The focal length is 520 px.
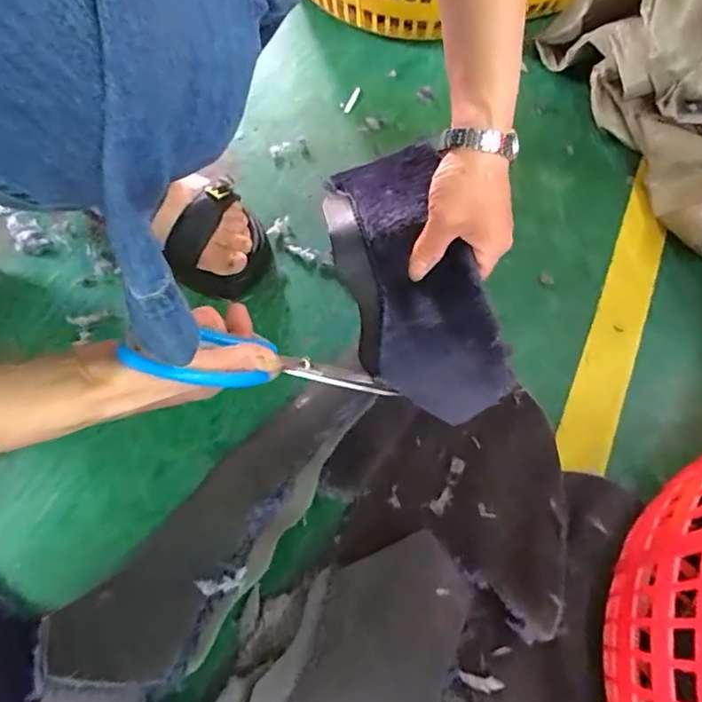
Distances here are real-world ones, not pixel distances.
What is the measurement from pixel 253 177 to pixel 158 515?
0.342m

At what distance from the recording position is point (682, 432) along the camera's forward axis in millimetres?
455

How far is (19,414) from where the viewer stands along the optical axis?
28.1 cm

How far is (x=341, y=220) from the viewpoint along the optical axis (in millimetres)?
390

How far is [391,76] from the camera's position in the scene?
2.056 feet

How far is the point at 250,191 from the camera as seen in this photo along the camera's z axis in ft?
1.812

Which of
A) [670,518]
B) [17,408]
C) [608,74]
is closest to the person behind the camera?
[17,408]

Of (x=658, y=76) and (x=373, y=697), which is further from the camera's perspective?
(x=658, y=76)

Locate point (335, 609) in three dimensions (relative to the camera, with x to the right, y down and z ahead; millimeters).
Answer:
(-7, 177, 389)

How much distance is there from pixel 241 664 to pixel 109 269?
36.1 cm

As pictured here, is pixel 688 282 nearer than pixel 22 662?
No

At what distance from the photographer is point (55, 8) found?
0.139m

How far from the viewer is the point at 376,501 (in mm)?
436

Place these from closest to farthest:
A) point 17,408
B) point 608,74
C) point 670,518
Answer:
point 17,408 → point 670,518 → point 608,74

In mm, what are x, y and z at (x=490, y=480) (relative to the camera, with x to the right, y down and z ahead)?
(115, 101, 428)

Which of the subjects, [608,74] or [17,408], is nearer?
[17,408]

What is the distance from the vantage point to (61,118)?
160mm

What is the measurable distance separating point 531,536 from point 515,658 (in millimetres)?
80

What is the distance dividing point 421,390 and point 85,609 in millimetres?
268

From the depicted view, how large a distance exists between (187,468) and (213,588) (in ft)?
0.344

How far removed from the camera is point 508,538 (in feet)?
1.336

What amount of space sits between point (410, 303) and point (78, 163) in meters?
0.240

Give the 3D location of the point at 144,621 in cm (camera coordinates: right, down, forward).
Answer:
(-13.4, 17.6, 37.9)
